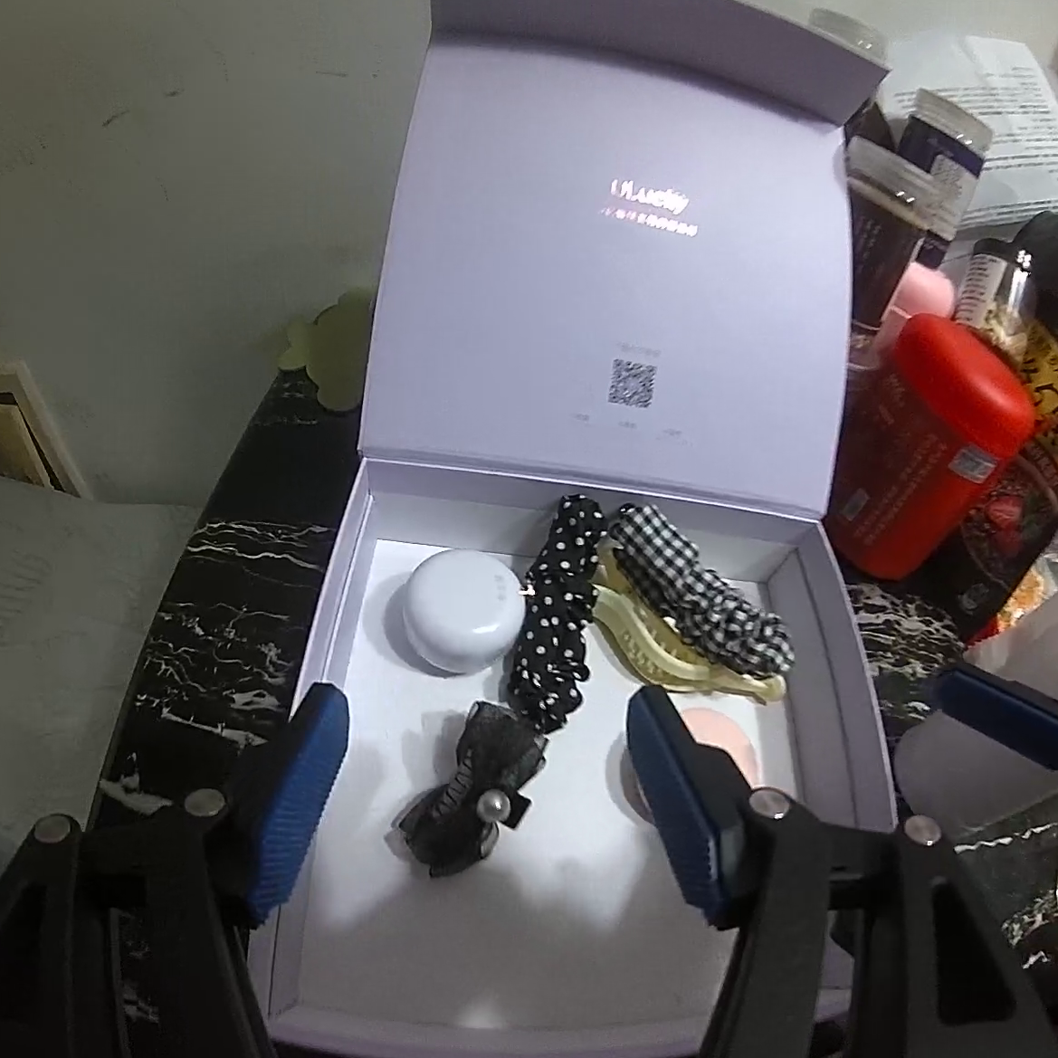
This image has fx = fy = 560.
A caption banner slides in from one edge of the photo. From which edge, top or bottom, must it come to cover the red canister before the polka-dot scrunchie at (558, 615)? top
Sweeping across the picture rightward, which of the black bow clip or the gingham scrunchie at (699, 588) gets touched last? the gingham scrunchie
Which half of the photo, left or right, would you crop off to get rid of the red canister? right
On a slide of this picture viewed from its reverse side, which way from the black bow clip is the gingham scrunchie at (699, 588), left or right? left
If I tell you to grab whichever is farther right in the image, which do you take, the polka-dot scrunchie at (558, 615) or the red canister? the red canister
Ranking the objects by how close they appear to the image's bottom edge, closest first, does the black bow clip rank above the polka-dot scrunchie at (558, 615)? yes
